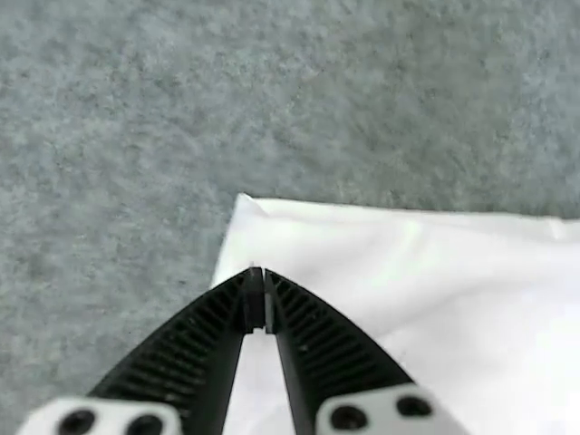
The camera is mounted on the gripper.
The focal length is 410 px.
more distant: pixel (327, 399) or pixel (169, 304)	pixel (169, 304)
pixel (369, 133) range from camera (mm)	165
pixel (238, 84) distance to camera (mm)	155
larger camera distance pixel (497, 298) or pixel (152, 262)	pixel (497, 298)
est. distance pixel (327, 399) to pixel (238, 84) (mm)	115
